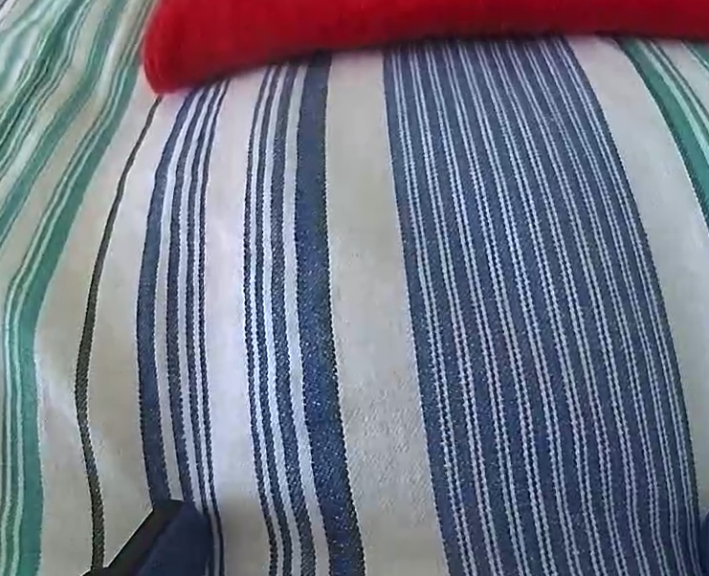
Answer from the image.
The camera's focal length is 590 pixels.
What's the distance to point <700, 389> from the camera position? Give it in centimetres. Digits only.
9.2
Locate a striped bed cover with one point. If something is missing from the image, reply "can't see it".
<459, 328>
